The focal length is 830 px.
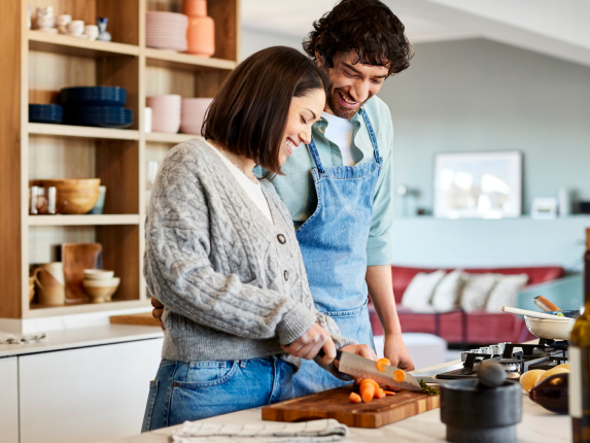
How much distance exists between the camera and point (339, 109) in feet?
6.58

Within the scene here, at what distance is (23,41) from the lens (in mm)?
2961

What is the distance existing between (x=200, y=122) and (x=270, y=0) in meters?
0.72

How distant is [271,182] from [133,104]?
63.4 inches

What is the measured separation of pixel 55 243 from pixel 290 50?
6.53 feet

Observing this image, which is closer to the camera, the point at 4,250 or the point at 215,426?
the point at 215,426

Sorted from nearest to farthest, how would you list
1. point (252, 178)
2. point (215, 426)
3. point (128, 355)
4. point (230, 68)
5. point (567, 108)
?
point (215, 426) → point (252, 178) → point (128, 355) → point (230, 68) → point (567, 108)

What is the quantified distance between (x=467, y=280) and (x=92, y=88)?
518 centimetres

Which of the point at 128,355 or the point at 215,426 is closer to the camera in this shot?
the point at 215,426

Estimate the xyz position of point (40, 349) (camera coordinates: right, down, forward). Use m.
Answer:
(-0.81, 0.41, 2.68)

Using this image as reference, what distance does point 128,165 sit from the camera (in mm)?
3398

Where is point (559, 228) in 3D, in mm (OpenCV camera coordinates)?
(2595, 66, 8000)

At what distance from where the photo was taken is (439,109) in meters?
8.91

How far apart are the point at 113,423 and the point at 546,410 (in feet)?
6.04

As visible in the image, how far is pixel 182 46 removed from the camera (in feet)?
11.4

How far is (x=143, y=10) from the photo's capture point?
334 cm

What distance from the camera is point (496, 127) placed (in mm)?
8538

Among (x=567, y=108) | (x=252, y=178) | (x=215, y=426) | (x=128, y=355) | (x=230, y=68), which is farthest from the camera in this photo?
(x=567, y=108)

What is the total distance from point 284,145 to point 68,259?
1.97m

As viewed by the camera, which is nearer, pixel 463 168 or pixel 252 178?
pixel 252 178

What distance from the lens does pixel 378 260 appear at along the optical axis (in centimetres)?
219

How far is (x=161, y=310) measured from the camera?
1717 mm

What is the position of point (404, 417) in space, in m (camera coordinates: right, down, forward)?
(0.19, 0.33, 1.40)
